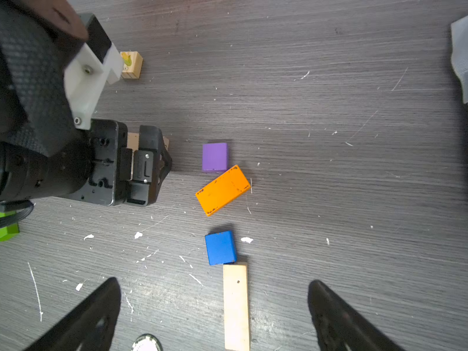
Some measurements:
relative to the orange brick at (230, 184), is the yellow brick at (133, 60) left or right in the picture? Left.
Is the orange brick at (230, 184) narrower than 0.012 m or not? Nope.
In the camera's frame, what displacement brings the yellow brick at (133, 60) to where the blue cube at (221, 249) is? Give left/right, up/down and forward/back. Right by 0.120 m, down by 0.225 m and back by 0.065 m.
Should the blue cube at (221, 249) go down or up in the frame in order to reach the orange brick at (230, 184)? Up.
